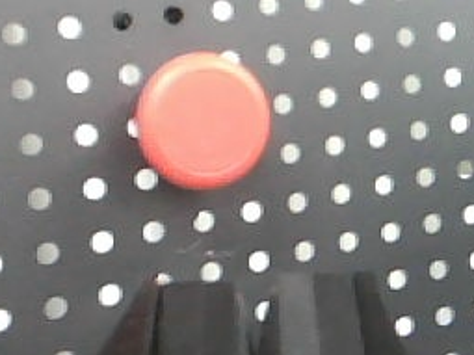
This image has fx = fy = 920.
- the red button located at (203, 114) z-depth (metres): 0.257
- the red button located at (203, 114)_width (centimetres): 3.8
